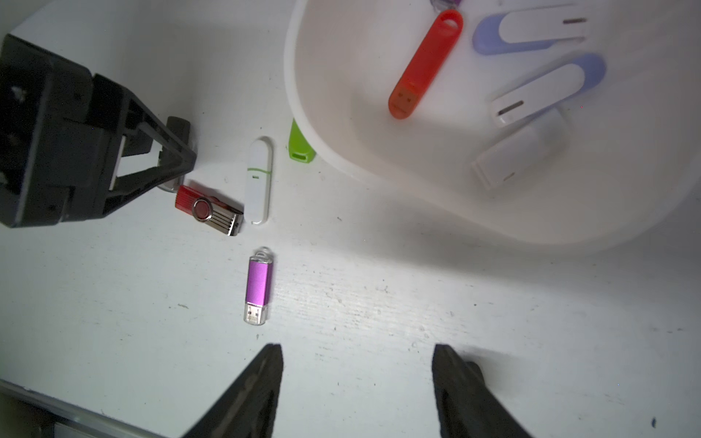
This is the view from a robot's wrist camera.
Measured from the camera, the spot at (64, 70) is 105 mm away.
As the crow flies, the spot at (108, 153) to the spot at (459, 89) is 203 mm.
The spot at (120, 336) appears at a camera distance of 213 mm.
